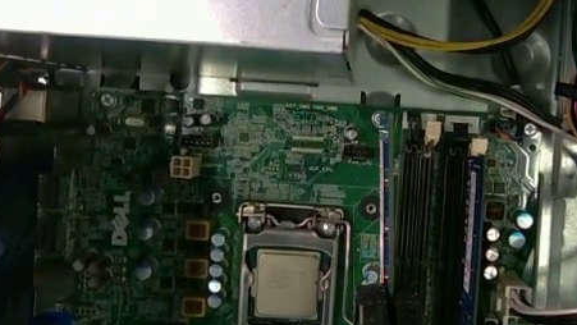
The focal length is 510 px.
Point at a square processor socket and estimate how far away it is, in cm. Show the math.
Position in the image: (288, 275)
Edge pixels: (284, 318), (288, 250)
Span in pixels = √((288 - 284)² + (318 - 250)²) = 68 px
Real span ≈ 3.2 cm
Depth = focal length · real span / span in pixels = 510 · 3.2 / 68 = 24.0 cm
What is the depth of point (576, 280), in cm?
25.1
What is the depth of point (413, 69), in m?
0.238
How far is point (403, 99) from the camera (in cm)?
25.4
